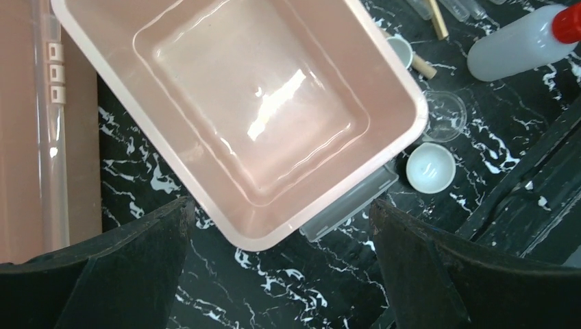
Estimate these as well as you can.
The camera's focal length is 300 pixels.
Lateral offset direction of the pink tub @ (274, 110) relative to the TCP: left or right?
left
What forward distance along the tool axis separates the fingertips from the pink tub @ (274, 110) (centimeters)?
22.6
